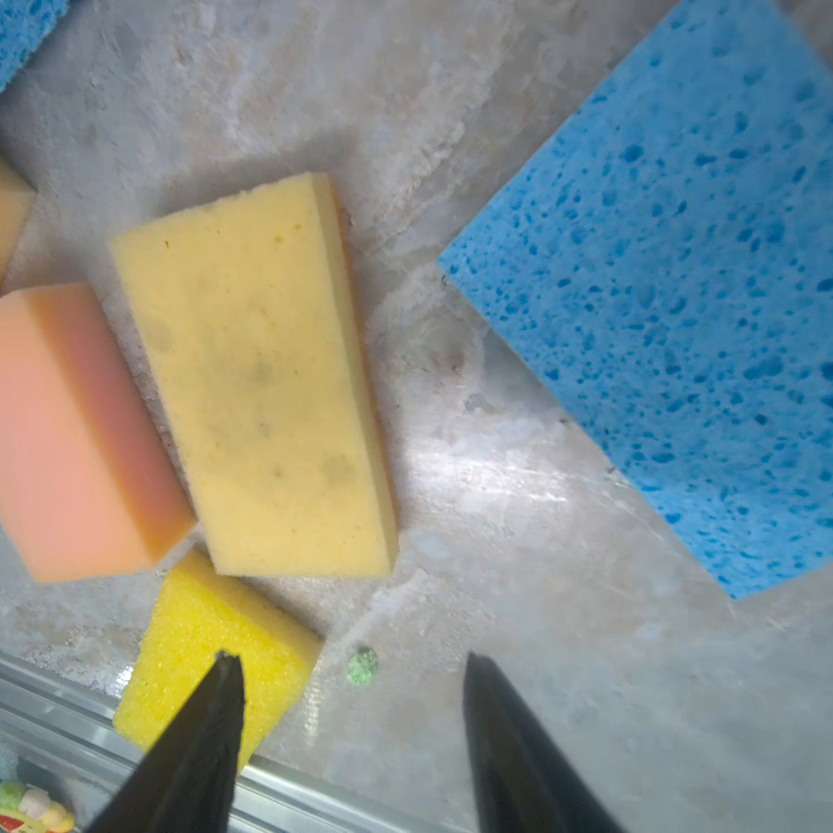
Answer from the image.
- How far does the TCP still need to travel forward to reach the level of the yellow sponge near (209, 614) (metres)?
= 0.073
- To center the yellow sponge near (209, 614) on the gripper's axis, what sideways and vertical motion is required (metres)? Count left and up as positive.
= +0.055, -0.063
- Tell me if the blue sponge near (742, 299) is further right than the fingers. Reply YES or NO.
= YES
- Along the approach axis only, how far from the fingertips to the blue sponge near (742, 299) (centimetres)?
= 4.2
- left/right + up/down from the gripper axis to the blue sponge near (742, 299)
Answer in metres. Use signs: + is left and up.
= -0.089, +0.063
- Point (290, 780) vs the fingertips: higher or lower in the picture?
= lower
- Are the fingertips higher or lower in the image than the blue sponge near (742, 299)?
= lower
